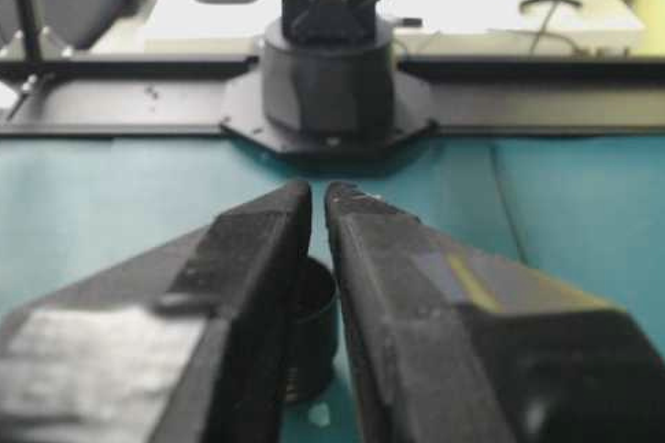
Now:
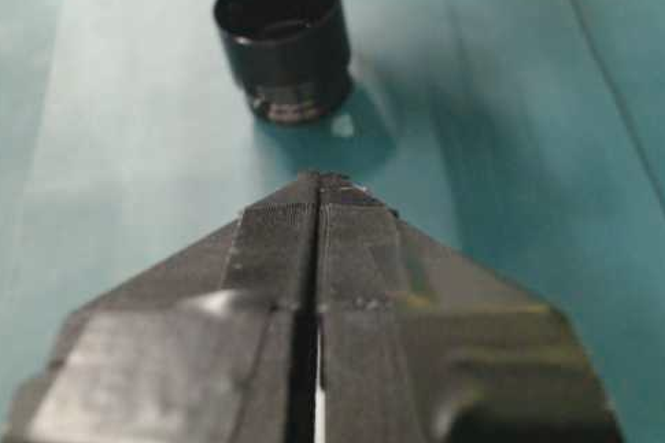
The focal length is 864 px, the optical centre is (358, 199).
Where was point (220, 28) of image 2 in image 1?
hidden
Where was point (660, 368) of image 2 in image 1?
out of view
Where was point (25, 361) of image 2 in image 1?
out of view
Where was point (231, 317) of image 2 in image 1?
on the gripper
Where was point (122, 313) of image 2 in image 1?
on the gripper
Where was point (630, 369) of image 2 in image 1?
out of view
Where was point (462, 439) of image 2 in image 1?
on the gripper
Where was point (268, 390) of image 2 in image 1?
on the gripper
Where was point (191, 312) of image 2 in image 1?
on the gripper
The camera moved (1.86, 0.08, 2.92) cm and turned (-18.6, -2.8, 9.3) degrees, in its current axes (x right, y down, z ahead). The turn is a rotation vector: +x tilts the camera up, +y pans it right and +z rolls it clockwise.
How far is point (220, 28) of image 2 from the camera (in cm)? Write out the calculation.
Match in image 1: hidden, so can't triangulate
Depth by eye ≈ 45.9 cm
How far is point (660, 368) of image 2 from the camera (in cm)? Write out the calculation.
Match in image 1: out of view, so can't triangulate
Depth by eye ≈ 36.1 cm
